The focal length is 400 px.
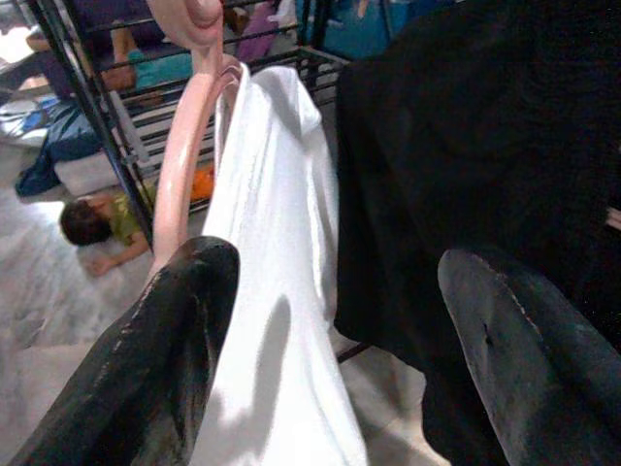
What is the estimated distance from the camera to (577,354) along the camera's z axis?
0.059 meters

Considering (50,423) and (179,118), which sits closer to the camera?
(50,423)

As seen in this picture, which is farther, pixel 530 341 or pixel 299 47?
pixel 299 47

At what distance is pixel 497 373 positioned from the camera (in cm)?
7.7

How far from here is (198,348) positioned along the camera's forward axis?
71 millimetres

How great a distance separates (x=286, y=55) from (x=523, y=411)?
0.994 m

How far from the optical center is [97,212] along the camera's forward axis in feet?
3.423

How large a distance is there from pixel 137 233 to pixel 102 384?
108.7 cm

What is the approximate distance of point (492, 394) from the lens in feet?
0.260

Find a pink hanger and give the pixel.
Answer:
(179,175)

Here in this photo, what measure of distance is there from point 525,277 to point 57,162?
55.67 inches

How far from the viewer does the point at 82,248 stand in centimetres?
105.6

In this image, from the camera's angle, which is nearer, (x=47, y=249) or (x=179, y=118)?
(x=179, y=118)

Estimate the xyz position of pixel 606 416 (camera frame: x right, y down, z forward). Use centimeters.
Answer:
(4.0, 2.5, 5.4)

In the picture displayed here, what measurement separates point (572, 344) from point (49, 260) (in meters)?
1.221

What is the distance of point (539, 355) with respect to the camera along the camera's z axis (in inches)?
2.45

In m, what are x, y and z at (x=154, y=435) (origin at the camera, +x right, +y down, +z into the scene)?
(-0.024, 0.030, 0.058)

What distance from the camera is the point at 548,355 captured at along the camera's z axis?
61mm
